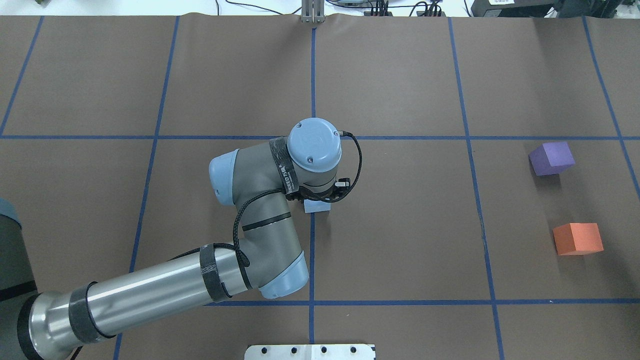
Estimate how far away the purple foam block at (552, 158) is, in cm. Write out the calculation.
True size: about 7.4 cm
Edges: (549, 143), (554, 173)
Apparent size = sqrt((554 - 549)^2 + (173 - 143)^2) = 30 px
Focal length: about 350 px
Distance = focal length * true size / apparent size = 350 * 7.4 / 30 = 86.3 cm
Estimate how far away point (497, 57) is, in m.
0.993
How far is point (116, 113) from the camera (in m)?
0.922
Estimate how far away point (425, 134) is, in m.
0.904
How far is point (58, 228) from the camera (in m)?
0.804
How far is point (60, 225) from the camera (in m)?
0.810
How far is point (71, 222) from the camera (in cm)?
81.6
